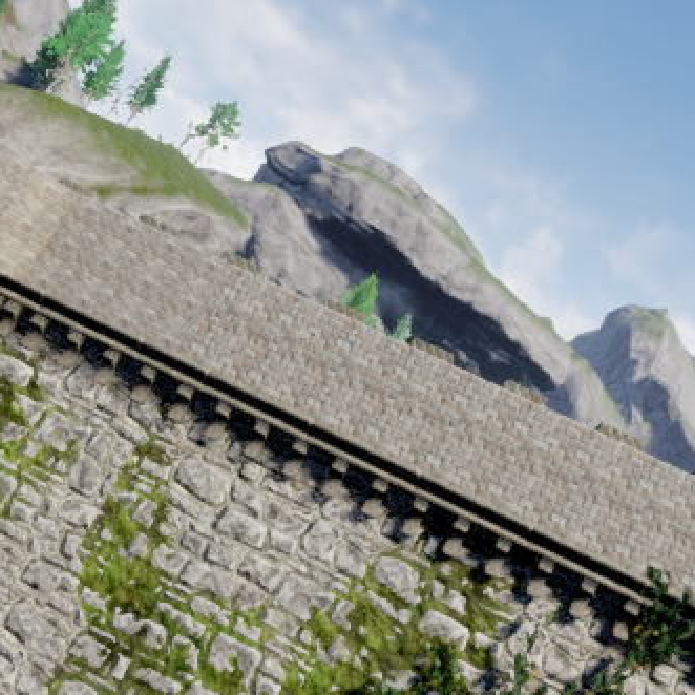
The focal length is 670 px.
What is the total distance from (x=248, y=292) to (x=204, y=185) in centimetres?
5543

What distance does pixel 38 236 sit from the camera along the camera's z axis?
17187 mm

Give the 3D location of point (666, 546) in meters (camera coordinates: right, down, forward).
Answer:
(6.97, 4.30, 14.13)

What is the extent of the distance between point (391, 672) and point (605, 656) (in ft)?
15.1

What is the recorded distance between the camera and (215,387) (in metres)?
16.1

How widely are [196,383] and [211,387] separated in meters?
0.34

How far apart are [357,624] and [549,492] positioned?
5.04m

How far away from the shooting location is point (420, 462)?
595 inches

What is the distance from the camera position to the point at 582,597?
1449cm

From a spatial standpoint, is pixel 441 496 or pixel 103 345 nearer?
pixel 441 496

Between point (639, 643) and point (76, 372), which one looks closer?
point (639, 643)

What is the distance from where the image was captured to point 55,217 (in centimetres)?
1727

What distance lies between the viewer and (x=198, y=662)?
15.4 meters

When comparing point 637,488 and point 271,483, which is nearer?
point 637,488

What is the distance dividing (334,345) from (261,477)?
3.44 meters

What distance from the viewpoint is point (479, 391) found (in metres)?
15.3

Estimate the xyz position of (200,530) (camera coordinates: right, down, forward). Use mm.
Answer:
(-3151, 4017, 15942)

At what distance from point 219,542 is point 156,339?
4.86m

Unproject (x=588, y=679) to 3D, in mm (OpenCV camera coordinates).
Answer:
(5228, 7033, 14316)

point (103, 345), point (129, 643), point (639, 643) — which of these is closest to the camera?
point (639, 643)

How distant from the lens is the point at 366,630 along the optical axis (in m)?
15.1

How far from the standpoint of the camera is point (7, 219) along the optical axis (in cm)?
1668

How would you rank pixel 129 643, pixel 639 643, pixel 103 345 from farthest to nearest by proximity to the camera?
pixel 103 345
pixel 129 643
pixel 639 643
